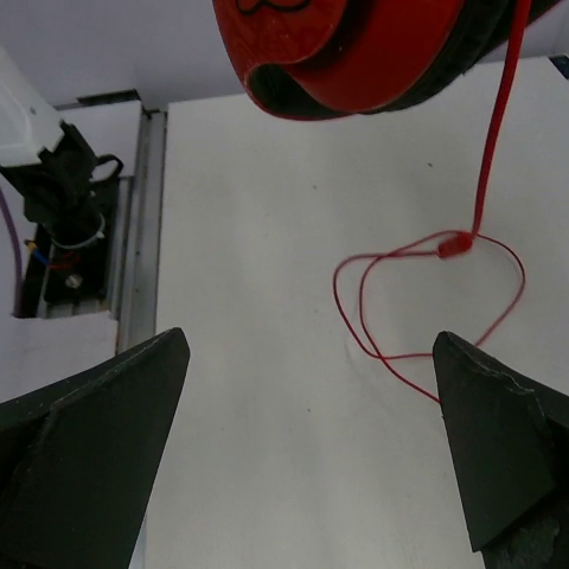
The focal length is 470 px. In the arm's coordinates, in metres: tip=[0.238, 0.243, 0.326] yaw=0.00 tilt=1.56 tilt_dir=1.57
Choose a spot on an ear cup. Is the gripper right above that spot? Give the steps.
Ear cup: pixel (353, 53)
Spot straight below the gripper: (322, 537)
Offset right in the image ≈ 0.013 m
Offset up in the image ≈ 0.056 m
Image right, in the arm's axes = (cos(yaw), sin(yaw)) = (cos(0.00), sin(0.00)) = (1.000, 0.000)
Image up, in the arm's axes = (-sin(yaw), cos(yaw)) = (0.000, 1.000)
Move = offset right × image right + offset up × image up = 0.013 × (1.000, 0.000) + 0.056 × (0.000, 1.000) = (0.013, 0.056) m
New position = tip + move = (0.238, 0.243) + (0.013, 0.056) = (0.251, 0.299) m
Distance to move = √(0.013² + 0.056²) = 0.057 m
Lined up (within 0.02 m)? 0.057 ≥ 0.02, so no
